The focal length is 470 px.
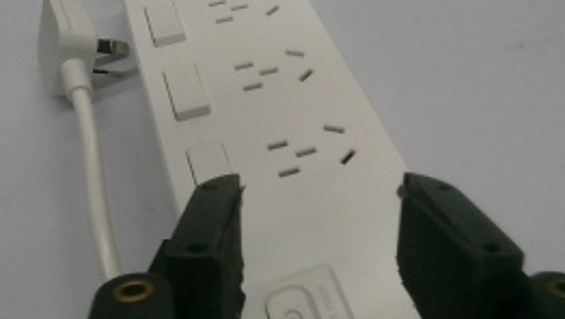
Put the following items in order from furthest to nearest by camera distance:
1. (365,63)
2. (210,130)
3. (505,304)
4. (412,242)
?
1. (365,63)
2. (210,130)
3. (412,242)
4. (505,304)

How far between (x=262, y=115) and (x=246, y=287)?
0.072 metres

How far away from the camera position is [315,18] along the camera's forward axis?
0.729ft

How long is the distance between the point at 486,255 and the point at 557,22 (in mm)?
248

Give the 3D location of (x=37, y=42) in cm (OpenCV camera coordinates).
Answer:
(-11.8, -5.6, 22.4)

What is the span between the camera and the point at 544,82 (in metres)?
0.240

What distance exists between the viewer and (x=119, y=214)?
0.617 feet

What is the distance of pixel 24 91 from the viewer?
8.82 inches

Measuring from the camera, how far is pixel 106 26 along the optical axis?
25.4 centimetres

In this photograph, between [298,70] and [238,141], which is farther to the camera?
[298,70]

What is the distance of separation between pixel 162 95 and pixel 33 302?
0.093m

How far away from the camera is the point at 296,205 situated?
0.539 ft

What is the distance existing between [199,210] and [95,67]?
175 mm

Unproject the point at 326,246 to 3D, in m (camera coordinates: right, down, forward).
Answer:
(0.015, 0.029, 0.156)

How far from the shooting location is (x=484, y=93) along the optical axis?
9.20 inches

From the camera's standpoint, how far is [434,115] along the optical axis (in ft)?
0.737

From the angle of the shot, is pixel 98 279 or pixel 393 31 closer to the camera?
pixel 98 279

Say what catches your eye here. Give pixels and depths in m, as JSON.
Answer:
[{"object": "power button", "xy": [296, 317], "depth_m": 0.139}]
